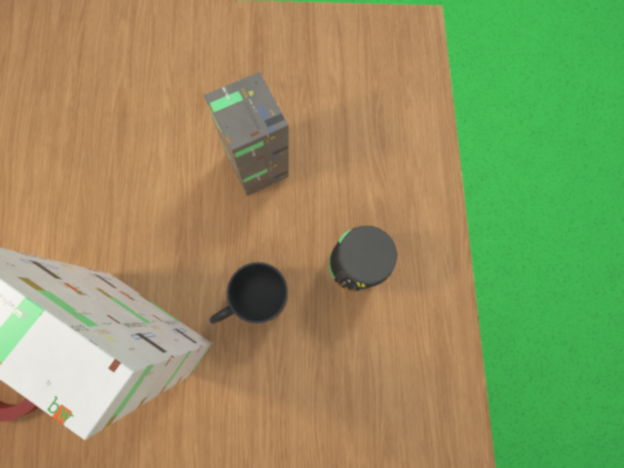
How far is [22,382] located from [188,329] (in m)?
0.29

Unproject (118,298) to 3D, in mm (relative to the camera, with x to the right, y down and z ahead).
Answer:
(-230, 77, 457)

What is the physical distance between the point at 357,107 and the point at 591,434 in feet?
4.10

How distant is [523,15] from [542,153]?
0.57 m

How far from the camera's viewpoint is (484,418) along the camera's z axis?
566 millimetres

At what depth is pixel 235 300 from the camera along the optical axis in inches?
22.04

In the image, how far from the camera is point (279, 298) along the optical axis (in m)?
0.58

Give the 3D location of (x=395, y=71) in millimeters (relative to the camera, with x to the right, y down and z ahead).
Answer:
(147, -286, 678)

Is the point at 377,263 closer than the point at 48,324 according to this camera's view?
No

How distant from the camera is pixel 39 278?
1.121 ft

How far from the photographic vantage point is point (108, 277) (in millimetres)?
542

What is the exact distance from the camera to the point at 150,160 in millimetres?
616

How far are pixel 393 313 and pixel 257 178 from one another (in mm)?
289

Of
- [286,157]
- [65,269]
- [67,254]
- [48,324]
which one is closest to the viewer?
[48,324]

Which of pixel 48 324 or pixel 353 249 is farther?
pixel 353 249

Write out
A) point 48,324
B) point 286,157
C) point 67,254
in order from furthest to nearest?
point 67,254 → point 286,157 → point 48,324

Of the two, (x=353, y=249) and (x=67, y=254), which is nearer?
(x=353, y=249)

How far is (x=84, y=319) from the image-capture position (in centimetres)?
31.5

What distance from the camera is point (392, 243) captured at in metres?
0.50

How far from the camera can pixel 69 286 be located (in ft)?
1.24

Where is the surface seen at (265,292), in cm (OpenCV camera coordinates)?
(-7.0, 8.7, 58.1)

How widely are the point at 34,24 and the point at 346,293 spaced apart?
691 mm

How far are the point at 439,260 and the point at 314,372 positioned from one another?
26.0 centimetres
